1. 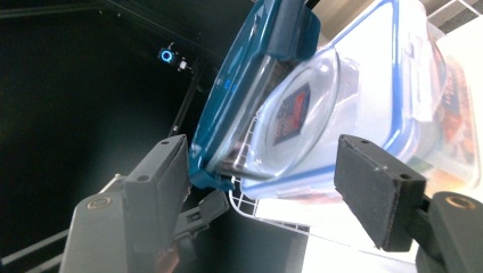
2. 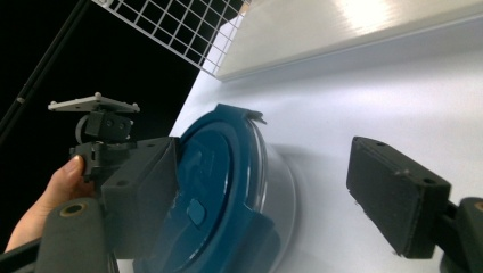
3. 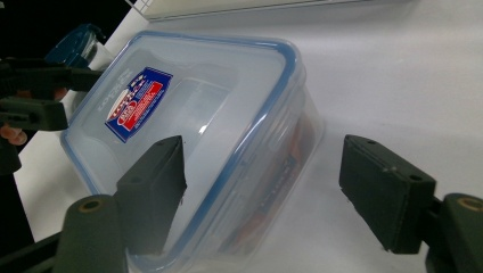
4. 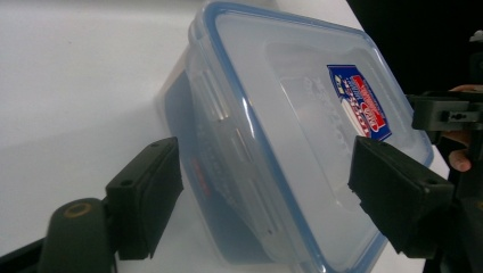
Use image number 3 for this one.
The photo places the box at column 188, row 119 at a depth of 130 millimetres.
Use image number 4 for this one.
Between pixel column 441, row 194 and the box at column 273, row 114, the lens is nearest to pixel column 441, row 194.
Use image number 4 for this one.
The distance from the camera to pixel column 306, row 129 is 104 millimetres.
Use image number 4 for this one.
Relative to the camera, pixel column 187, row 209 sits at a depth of 128 millimetres.
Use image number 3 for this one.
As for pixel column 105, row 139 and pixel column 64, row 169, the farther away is pixel column 64, row 169.
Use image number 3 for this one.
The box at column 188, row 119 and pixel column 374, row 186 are 90 millimetres apart.
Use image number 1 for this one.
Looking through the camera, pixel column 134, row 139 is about 1236 millimetres away.
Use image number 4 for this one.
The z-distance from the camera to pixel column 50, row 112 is 107 millimetres.
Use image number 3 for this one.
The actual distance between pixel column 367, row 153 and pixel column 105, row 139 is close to 158 millimetres.
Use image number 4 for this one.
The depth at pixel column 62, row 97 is 112 millimetres.
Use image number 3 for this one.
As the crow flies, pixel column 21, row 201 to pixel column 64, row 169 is 102 millimetres.
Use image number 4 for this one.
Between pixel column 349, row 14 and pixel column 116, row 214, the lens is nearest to pixel column 116, row 214.
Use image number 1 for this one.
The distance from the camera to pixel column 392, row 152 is 116 millimetres.
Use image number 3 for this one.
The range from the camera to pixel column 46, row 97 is 248 millimetres.
